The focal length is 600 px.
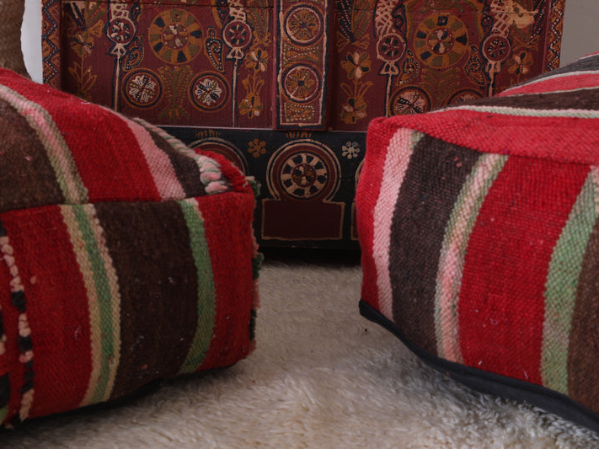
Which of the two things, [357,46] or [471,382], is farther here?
[357,46]

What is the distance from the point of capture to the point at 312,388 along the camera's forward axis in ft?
2.14

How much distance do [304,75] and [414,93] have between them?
0.21 m

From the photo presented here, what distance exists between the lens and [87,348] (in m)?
0.52

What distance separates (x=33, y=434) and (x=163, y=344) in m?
0.14

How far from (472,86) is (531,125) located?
60 cm

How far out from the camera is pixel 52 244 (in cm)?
50

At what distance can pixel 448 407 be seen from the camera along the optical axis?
24.8 inches

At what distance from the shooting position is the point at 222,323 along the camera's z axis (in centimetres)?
62

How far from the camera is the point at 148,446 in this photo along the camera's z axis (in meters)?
0.54

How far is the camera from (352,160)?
1.14 metres

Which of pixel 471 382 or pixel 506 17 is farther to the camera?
pixel 506 17

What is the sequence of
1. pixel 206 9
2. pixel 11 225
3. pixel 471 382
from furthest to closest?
1. pixel 206 9
2. pixel 471 382
3. pixel 11 225

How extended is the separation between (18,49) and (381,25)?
2.37ft

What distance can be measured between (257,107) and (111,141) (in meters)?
0.59

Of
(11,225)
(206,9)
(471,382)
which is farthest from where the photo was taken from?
(206,9)

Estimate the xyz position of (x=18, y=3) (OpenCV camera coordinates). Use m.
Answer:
(-0.55, -0.43, 1.16)

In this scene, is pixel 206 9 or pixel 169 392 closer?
pixel 169 392

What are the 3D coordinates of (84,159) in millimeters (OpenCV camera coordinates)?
(-198, -60, 549)

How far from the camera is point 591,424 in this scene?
52 cm

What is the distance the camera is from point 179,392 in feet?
2.11

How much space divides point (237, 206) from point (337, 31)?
635 mm

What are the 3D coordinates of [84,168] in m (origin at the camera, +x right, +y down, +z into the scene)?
(-0.20, -0.05, 0.54)
